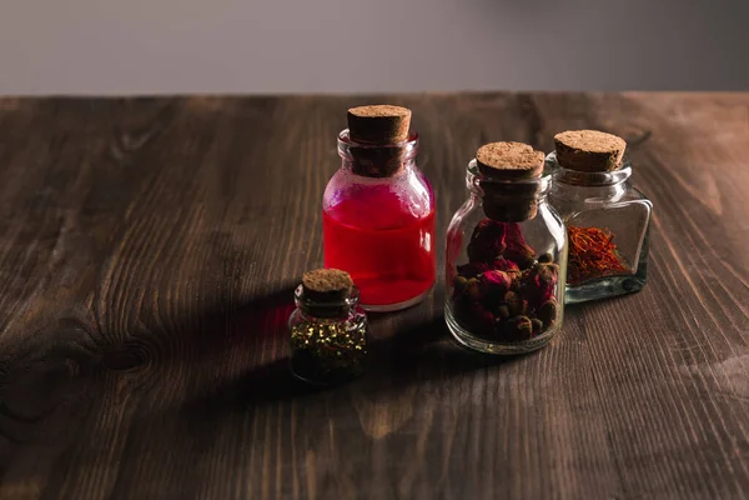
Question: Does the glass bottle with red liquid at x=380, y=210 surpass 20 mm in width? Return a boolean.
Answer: True

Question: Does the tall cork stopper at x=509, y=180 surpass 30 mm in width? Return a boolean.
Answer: False

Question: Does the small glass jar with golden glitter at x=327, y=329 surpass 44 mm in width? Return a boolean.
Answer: False

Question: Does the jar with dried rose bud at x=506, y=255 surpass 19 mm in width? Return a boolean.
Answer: True

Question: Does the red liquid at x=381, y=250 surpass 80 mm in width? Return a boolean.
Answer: False

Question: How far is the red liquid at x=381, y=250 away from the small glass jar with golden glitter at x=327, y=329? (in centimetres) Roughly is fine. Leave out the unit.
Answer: 5

